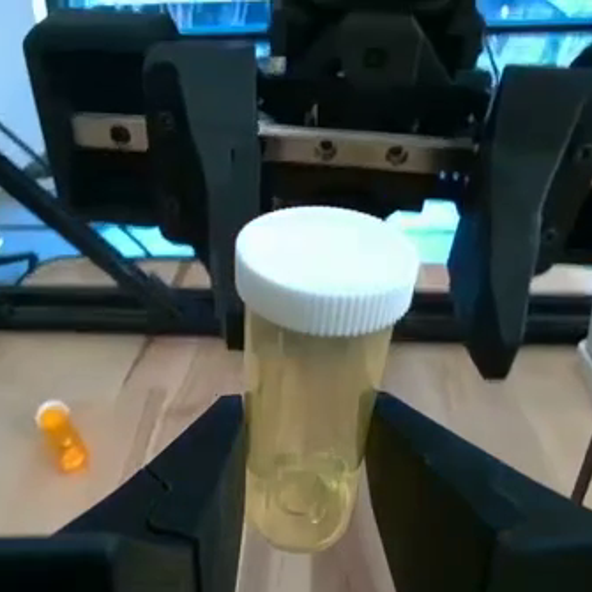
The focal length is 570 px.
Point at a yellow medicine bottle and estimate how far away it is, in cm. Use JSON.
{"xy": [326, 264], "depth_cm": 8.5}
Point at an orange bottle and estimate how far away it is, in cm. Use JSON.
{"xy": [55, 425], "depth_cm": 44.9}
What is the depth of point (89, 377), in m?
0.537
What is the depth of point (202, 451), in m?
0.079
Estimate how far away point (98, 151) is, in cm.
17.1
